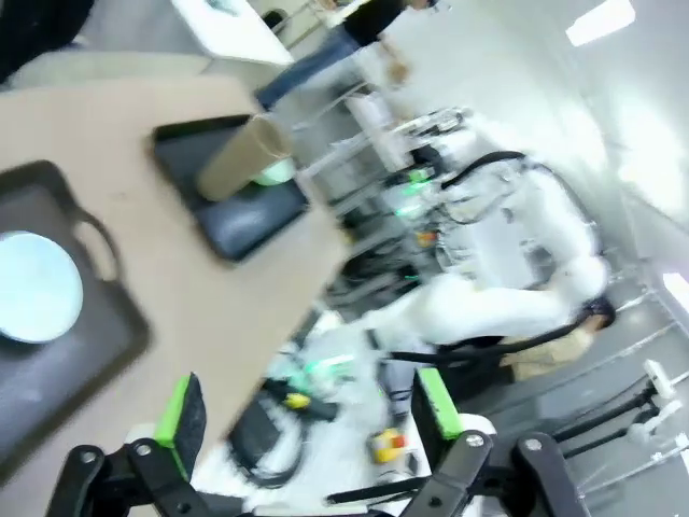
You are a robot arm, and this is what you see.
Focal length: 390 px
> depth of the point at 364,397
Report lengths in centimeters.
approximately 106.3 cm
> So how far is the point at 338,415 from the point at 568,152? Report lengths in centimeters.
approximately 434.1 cm
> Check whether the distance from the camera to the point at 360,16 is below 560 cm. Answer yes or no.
yes
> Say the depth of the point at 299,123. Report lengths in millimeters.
approximately 3504 mm
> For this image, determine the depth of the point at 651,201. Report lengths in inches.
approximately 108.4 in
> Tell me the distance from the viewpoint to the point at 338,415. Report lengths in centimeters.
approximately 88.0 cm
